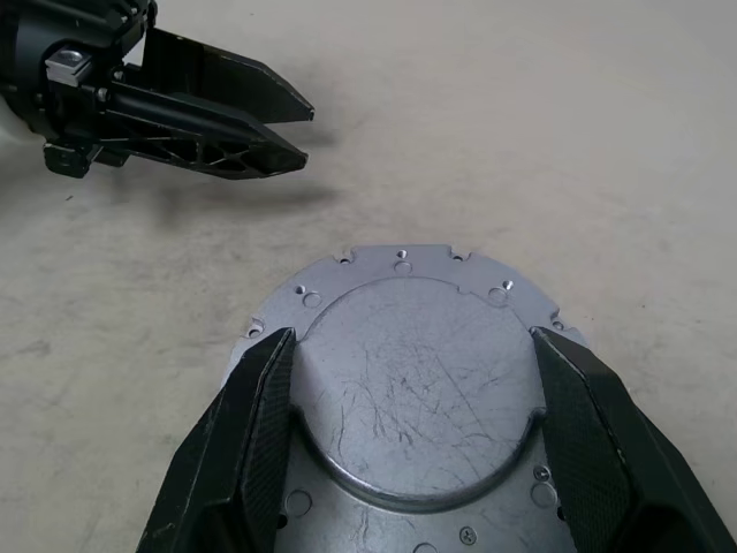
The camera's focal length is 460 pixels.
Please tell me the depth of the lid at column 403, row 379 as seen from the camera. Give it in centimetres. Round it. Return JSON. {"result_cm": 10}
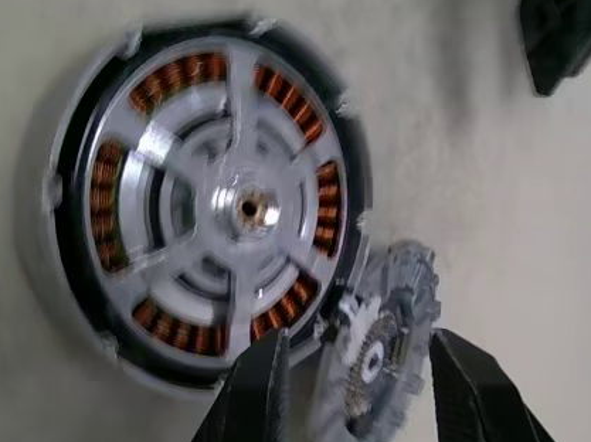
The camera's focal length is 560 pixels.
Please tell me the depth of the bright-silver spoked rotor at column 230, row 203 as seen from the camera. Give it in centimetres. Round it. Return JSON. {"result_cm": 12}
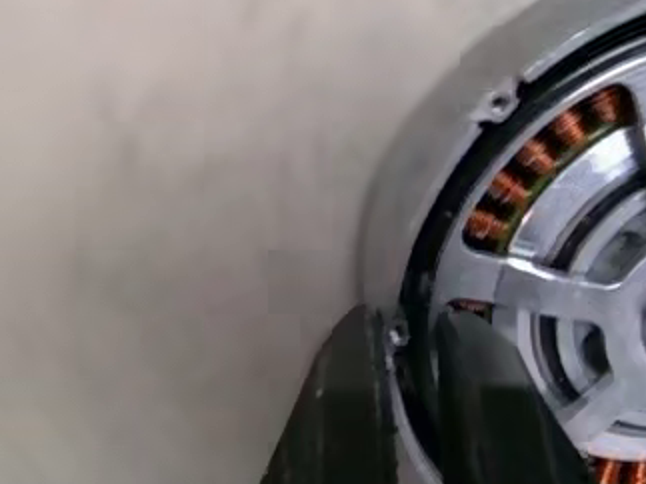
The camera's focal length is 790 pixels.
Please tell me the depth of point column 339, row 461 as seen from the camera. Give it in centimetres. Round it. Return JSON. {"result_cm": 7}
